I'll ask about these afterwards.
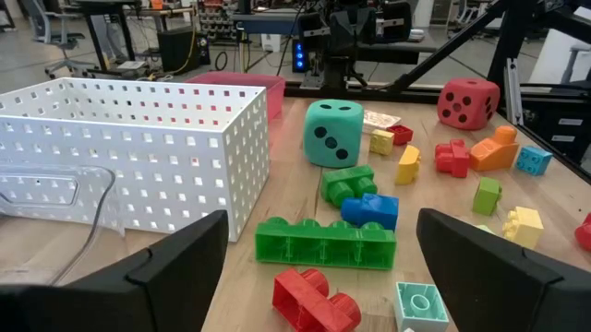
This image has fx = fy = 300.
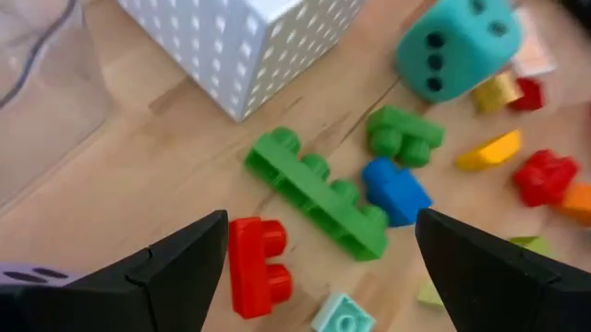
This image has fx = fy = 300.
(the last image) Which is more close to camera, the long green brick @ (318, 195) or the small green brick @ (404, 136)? The nearer to the camera, of the long green brick @ (318, 195) and the small green brick @ (404, 136), is the long green brick.
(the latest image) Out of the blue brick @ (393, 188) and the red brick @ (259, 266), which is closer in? Depth-wise, of the blue brick @ (393, 188) and the red brick @ (259, 266), the nearer is the red brick.
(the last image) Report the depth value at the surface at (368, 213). The camera is separated from the surface at (368, 213) by 23.8 cm.
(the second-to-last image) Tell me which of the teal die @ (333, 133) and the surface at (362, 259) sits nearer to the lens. Between the surface at (362, 259) and the teal die @ (333, 133), the nearer to the camera turns out to be the surface at (362, 259).
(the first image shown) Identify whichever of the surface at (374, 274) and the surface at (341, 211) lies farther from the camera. As for the surface at (374, 274) and the surface at (341, 211), the farther away is the surface at (341, 211).
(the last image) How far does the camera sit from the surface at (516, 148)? Looking through the camera, the surface at (516, 148) is about 29.8 cm away.
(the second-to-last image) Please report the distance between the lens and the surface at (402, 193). Along the camera's viewing axis, the surface at (402, 193) is 38.5 cm out.
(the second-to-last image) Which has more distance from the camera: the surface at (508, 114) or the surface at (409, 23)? Between the surface at (409, 23) and the surface at (508, 114), the object deeper in the scene is the surface at (508, 114).
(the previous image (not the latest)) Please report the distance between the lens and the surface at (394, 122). The range from the camera to the surface at (394, 122) is 54.8 cm.
